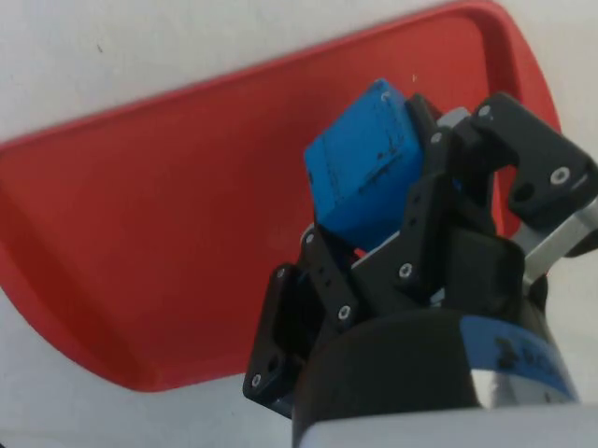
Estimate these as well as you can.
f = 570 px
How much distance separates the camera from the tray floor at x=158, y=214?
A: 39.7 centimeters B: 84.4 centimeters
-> A
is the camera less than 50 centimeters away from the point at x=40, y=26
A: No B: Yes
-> B
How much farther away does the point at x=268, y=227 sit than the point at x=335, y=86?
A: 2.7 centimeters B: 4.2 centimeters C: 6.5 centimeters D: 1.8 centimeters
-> C
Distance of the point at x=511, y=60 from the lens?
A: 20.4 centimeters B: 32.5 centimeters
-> B
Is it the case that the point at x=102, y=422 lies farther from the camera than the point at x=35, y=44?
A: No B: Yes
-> B
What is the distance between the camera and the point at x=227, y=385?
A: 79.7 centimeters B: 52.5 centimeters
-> B
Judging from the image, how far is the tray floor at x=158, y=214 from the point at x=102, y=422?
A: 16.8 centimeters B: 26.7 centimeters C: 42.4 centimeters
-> B
